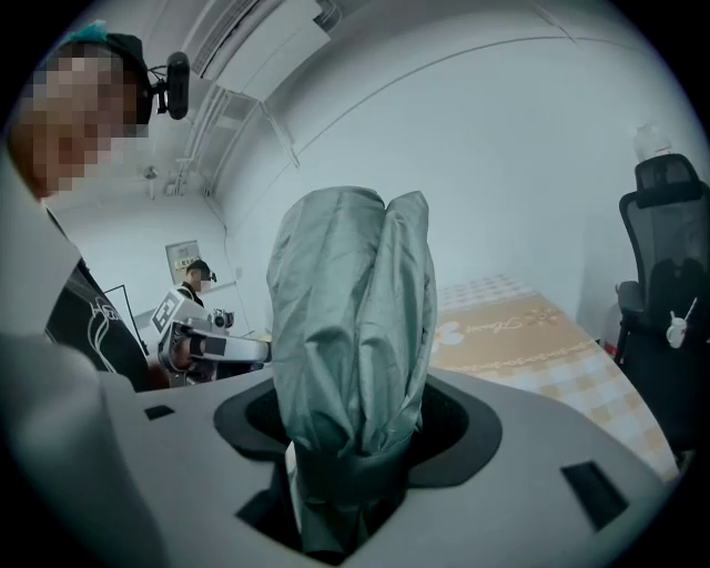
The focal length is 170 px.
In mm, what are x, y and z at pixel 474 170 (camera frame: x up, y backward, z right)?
(538, -629, 583)

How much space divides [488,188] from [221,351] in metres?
1.061

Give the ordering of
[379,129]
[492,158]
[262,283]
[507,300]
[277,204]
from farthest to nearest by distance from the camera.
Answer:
[262,283]
[277,204]
[379,129]
[492,158]
[507,300]

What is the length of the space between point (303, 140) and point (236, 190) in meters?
0.933

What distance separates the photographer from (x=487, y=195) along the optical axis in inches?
25.12

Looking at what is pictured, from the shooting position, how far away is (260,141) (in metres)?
1.061

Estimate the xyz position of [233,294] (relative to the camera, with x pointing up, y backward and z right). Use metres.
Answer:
(-0.175, -1.765, -1.469)

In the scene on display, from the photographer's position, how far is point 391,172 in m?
0.812

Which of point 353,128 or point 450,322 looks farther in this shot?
point 353,128

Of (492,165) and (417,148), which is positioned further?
(417,148)

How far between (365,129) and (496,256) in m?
1.000

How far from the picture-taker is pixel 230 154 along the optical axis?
118.5 centimetres

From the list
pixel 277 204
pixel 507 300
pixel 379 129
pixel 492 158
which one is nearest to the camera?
pixel 507 300

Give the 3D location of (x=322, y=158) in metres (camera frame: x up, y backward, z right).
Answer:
(0.796, -0.940, -0.213)

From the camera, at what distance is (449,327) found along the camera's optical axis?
482mm

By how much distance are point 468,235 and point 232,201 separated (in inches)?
82.47

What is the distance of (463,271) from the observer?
799 millimetres

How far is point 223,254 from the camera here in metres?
1.628

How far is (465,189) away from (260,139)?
158.7cm

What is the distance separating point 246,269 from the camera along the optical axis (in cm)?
168.5

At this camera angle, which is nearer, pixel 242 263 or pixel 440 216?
pixel 440 216

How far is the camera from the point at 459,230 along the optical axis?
29.70 inches

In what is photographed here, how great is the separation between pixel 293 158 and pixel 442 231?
110.8 centimetres
